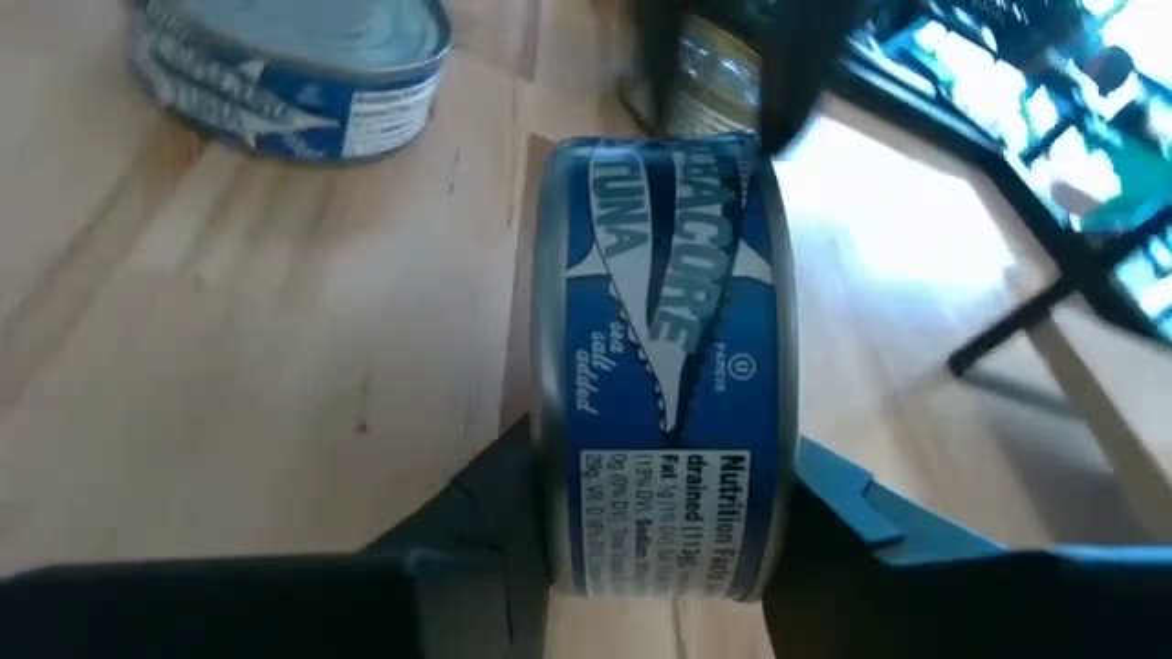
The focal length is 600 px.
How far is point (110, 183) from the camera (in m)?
0.14
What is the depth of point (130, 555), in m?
0.10
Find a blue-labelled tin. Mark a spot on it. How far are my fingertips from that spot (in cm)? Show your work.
Where the fingertips would meet: pixel (655, 432), depth ≈ 10.9 cm
Blue-labelled tin: pixel (661, 367), depth ≈ 7.4 cm
Ahead = object depth - fingertip depth = 7.4 - 10.9 = -3.5 cm
Right of the fingertips ≈ -0.3 cm
Down from the fingertips ≈ -1.4 cm
Distance = sqrt(ahead^2 + right^2 + down^2) = sqrt((-3.5)^2 + (-0.3)^2 + (-1.4)^2) = 3.8 cm
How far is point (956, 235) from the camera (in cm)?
38.9
